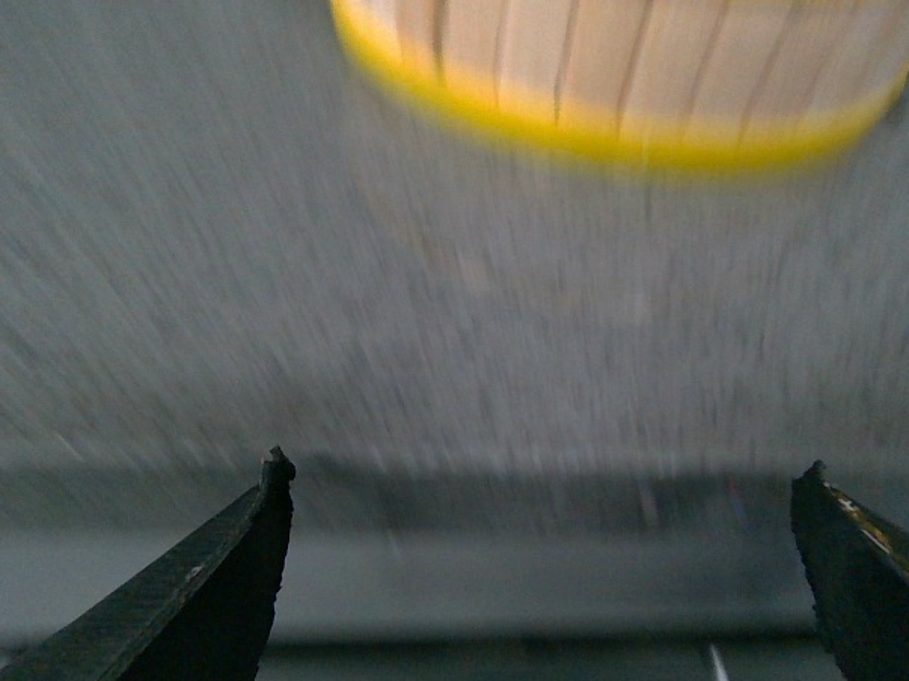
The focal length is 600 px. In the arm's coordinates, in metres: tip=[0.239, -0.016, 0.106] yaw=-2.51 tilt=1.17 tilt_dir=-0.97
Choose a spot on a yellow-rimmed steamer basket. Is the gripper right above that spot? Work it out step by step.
Yellow-rimmed steamer basket: pixel (661, 83)
Going straight down, the gripper lands at: (531, 504)
Gap right in the picture ≈ 0.033 m
Gap up in the picture ≈ 0.106 m
Picture right, in the arm's axes = (cos(yaw), sin(yaw)) = (cos(-2.51), sin(-2.51)) = (-0.807, -0.590)
Picture up, in the arm's axes = (-sin(yaw), cos(yaw)) = (0.590, -0.807)
Move = gap right * picture right + gap up * picture up = 0.033 * (-0.807, -0.590) + 0.106 * (0.590, -0.807) = (0.036, -0.105) m
Target = tip + move = (0.239, -0.016) + (0.036, -0.105) = (0.275, -0.121) m
Distance to move = sqrt(0.036^2 + (-0.105)^2) = 0.111 m
Lined up (within 0.02 m)? 0.111 >= 0.02, so no
